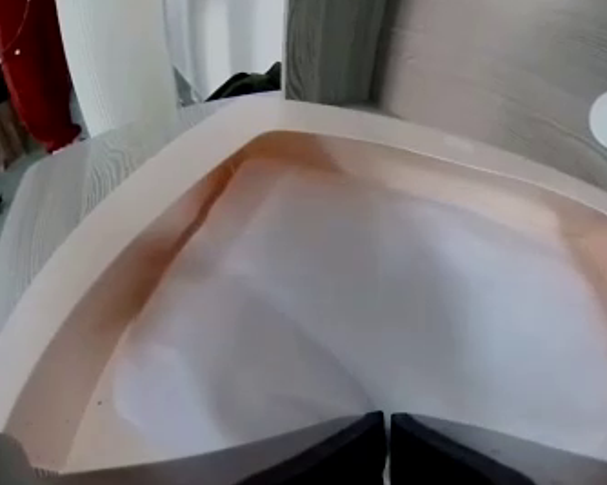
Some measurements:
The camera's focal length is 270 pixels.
Camera-wise, the spot at (520, 109) or the spot at (393, 59), which is closer?

The spot at (520, 109).

does the spot at (324, 46) sit closer to the lens than the spot at (600, 227) does

No.

How far is it from the spot at (324, 46) over to the spot at (520, 109)? Use centimetres. No need to be exact.

24 centimetres.

